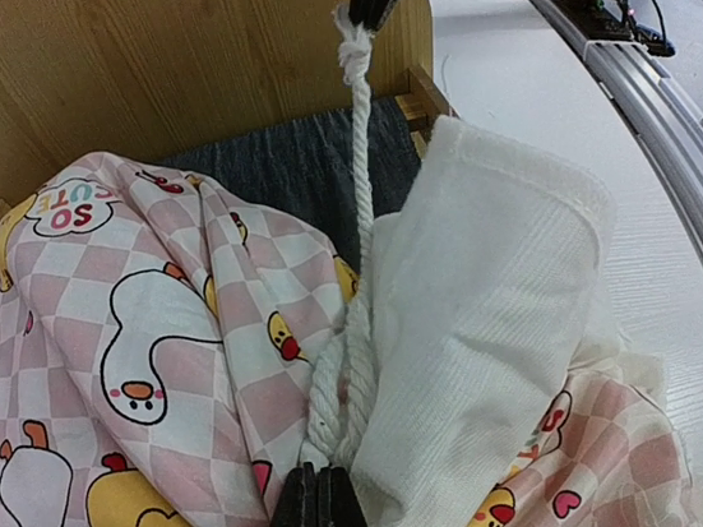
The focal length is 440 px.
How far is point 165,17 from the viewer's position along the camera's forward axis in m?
0.225

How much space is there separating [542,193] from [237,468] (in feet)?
0.383

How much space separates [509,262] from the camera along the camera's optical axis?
108 mm

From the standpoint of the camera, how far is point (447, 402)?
0.101 meters

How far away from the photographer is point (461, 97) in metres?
0.430

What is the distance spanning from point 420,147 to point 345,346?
19.0 cm

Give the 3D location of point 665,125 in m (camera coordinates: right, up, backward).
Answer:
(0.336, 0.144, -0.365)

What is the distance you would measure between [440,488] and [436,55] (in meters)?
0.499

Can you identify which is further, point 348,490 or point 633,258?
point 633,258

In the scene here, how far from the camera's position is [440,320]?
0.110 m

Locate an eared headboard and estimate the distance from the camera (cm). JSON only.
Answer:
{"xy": [181, 68], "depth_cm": 25.7}

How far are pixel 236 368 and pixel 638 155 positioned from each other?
421 millimetres

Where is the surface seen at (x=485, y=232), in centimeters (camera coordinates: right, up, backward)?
(3.6, 0.8, -11.4)

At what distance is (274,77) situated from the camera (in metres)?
0.281

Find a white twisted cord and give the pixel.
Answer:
(360, 221)

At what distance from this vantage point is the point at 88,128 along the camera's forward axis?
270 millimetres

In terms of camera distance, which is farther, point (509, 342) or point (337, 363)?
point (337, 363)

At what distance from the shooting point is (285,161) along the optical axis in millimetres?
288

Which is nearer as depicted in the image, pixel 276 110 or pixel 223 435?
pixel 223 435
